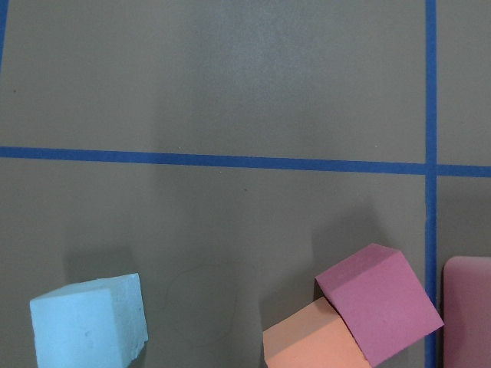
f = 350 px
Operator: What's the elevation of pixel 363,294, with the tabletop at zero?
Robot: 5.8 centimetres
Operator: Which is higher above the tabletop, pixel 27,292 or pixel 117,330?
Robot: Pixel 117,330
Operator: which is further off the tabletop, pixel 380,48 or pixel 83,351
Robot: Pixel 83,351
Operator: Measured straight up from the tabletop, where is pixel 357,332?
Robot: 5.9 centimetres
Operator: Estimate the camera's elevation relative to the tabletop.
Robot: 32.0 centimetres
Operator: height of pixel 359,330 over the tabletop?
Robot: 5.9 centimetres
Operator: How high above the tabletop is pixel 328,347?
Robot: 5.9 centimetres
